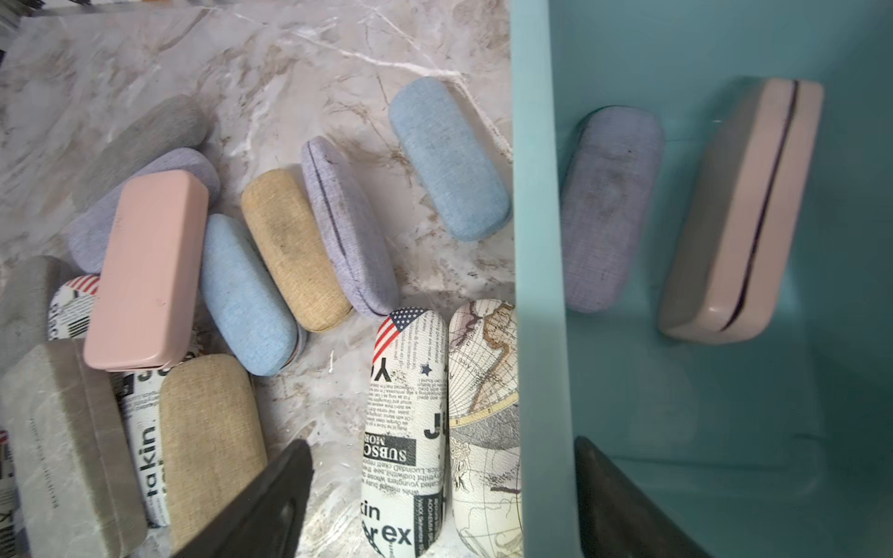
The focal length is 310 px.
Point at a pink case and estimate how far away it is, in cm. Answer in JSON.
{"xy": [141, 322], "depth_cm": 24.7}
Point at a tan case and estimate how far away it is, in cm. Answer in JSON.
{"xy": [723, 282], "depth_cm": 17.7}
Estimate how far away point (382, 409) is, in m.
0.226
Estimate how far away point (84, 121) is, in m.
0.403
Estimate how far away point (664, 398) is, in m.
0.223
